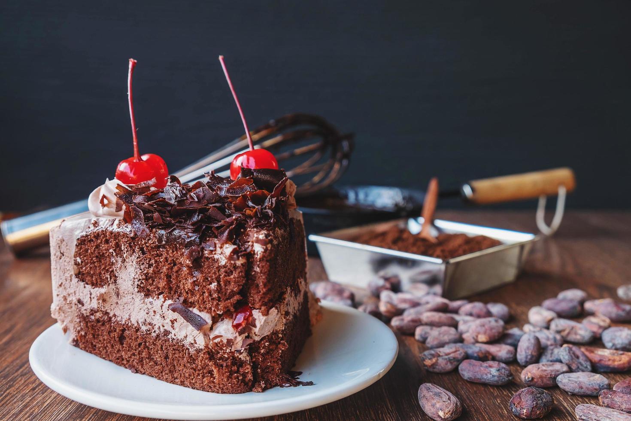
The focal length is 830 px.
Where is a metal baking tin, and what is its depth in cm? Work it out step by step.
Pixel: (426, 267)
Opposite edges: (320, 256), (524, 260)
Apparent span = √((524 − 320)² + (260 − 256)²) = 204 px
Real span ≈ 11.0 cm
Distance from the camera = focal length × real span / apparent span = 830 × 11.0 / 204 = 44.8 cm
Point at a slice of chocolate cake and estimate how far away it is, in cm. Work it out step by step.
Pixel: (189, 280)
Opposite edges: (52, 267), (310, 293)
Apparent span = √((310 − 52)² + (293 − 267)²) = 259 px
Real span ≈ 10.1 cm
Distance from the camera = focal length × real span / apparent span = 830 × 10.1 / 259 = 32.4 cm
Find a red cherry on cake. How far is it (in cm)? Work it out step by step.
Pixel: (139, 162)
Opposite edges: (129, 59), (144, 180)
Apparent span = √((144 − 129)² + (180 − 59)²) = 122 px
Real span ≈ 5.1 cm
Distance from the camera = focal length × real span / apparent span = 830 × 5.1 / 122 = 34.7 cm
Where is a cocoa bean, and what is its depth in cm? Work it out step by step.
Pixel: (485, 372)
Opposite edges: (458, 368), (511, 375)
Apparent span = √((511 − 458)² + (375 − 368)²) = 53 px
Real span ≈ 2.2 cm
Distance from the camera = focal length × real span / apparent span = 830 × 2.2 / 53 = 34.5 cm
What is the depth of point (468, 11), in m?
0.728
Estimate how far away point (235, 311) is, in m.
0.319
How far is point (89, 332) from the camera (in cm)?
34.7
